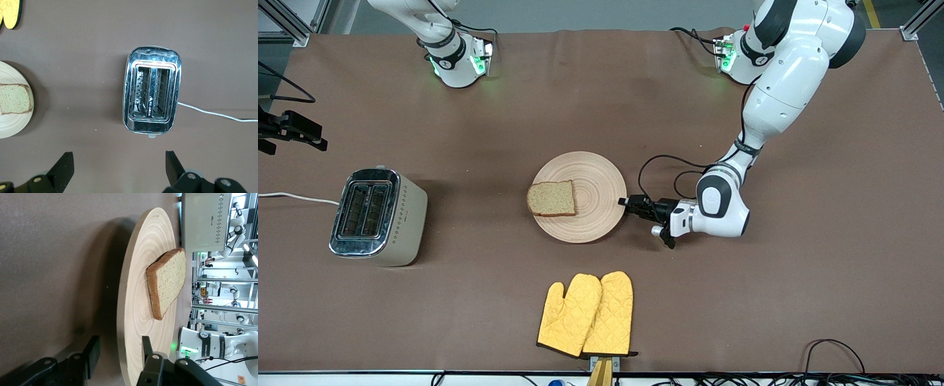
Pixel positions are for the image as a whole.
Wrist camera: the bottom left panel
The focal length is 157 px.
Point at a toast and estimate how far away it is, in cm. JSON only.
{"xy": [167, 281], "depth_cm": 30.7}
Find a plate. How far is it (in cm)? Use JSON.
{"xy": [135, 314], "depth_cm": 24.2}
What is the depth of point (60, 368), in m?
0.11
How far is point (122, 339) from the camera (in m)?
0.14
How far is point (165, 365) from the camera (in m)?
0.11
